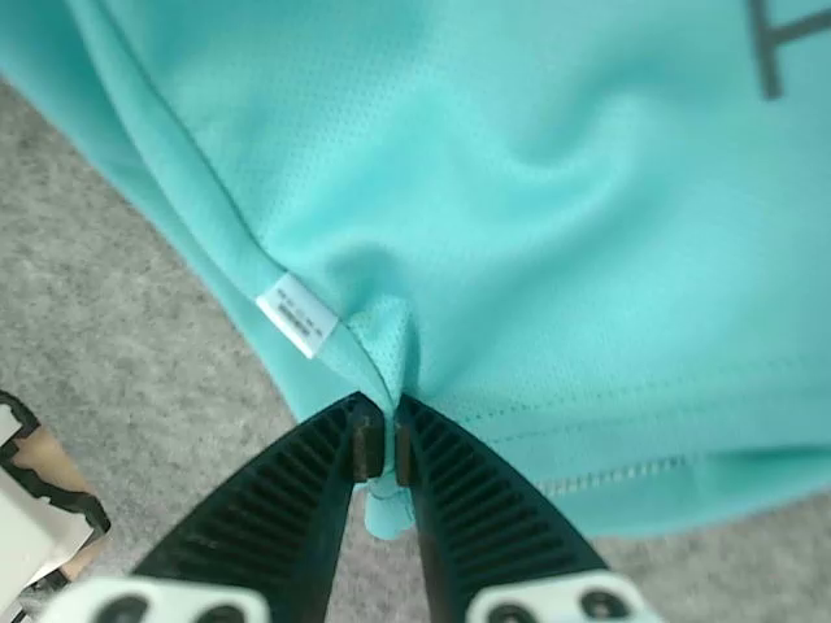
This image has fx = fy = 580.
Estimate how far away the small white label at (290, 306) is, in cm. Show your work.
Actual size ≈ 1.8 cm
Endpoints: (271, 287), (325, 340)
Apparent size = √((325 − 271)² + (340 − 287)²) = 76 px
Depth = focal length × actual size / apparent size = 580 × 1.8 / 76 = 13.7 cm
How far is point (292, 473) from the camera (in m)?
0.102
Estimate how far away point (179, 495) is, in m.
0.215
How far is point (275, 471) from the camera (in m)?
0.100
